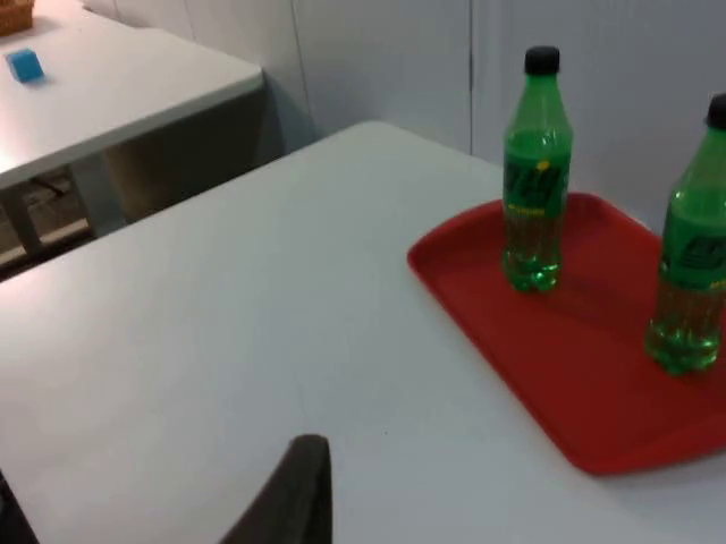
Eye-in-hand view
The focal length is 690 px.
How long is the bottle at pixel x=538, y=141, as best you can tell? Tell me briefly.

Somewhere around 241 mm.

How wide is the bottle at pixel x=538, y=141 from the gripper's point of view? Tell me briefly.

Maybe 57 mm.

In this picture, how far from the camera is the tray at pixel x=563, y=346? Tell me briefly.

Depth: 656 mm.

